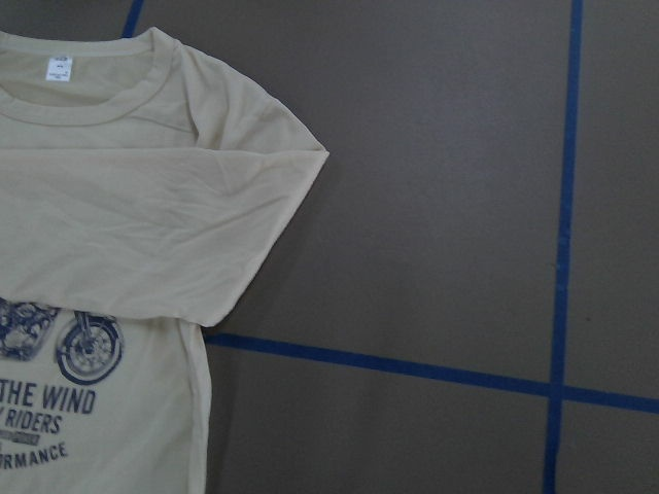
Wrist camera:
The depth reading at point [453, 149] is 40.0 centimetres.
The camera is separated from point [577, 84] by 41.3 centimetres.
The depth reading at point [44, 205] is 39.3 centimetres.
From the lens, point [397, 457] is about 33.9 centimetres away.
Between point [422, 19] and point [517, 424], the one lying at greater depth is point [422, 19].
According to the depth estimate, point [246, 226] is 38.1 centimetres from the camera.
